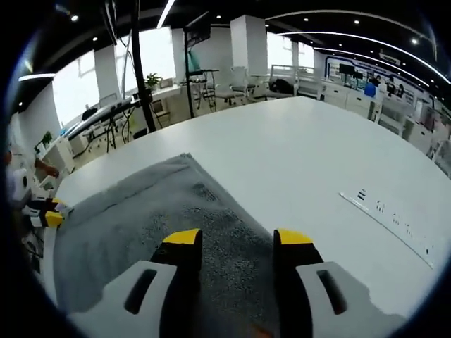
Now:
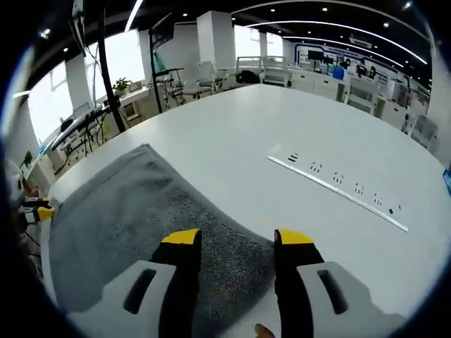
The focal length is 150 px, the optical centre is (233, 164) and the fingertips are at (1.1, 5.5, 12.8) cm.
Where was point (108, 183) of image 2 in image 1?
[136, 199]
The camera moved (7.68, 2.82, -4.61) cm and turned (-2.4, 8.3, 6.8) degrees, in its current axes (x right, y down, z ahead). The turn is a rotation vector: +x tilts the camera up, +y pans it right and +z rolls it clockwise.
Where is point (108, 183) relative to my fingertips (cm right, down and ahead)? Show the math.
Same point in image 1: (136, 199)
Lens distortion: too large to triangulate
Depth ≈ 21.5 cm
Right of the camera ≈ -24.3 cm
Down from the camera ≈ 3.7 cm
From the fingertips = (right, down, depth) − fingertips = (-24.3, 3.7, 21.5) − (1.1, 5.5, 12.8) = (-25.4, -1.8, 8.7) cm
Between the fingers? no
